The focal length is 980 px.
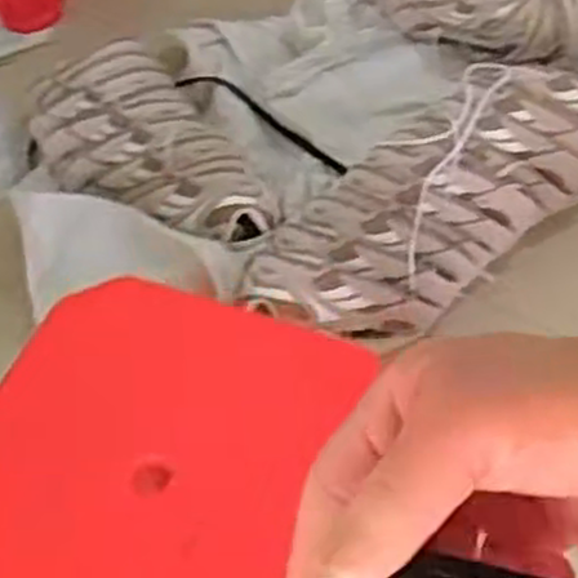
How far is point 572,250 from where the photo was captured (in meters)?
1.321

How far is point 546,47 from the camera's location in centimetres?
152.1

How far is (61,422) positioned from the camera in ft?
2.443

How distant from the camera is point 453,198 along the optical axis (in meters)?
1.273

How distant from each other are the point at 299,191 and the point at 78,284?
12.76 inches

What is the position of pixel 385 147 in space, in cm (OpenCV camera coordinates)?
(12.9, -18.9, 129.7)

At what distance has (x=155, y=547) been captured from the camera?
68.4 centimetres

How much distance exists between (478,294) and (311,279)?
250 mm

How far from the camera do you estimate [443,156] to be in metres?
1.276

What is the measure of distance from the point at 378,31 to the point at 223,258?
1.876ft

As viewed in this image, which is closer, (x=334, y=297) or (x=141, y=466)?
(x=141, y=466)

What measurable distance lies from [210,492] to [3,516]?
0.142m

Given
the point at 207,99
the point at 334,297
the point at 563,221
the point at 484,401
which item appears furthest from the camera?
the point at 207,99

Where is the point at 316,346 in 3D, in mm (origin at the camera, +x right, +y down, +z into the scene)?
(21, 43, 745)

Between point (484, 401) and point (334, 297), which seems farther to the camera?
point (334, 297)

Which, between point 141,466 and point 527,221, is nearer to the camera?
point 141,466

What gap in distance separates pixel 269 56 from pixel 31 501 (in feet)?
3.439

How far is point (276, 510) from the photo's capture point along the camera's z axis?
0.693 m

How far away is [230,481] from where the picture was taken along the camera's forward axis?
0.706 metres

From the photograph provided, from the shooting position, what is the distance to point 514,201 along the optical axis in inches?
50.95

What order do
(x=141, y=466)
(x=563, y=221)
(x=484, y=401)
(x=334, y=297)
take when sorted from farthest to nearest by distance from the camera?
(x=563, y=221) → (x=334, y=297) → (x=141, y=466) → (x=484, y=401)

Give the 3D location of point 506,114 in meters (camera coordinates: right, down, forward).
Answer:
(0.294, -0.236, 1.293)

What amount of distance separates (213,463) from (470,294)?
68.5 centimetres
